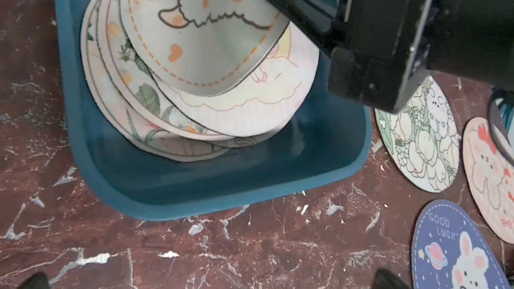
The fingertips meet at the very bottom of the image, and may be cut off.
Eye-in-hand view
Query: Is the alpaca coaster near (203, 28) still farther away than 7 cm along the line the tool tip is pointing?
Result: Yes
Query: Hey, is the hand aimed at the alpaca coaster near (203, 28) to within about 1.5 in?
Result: Yes
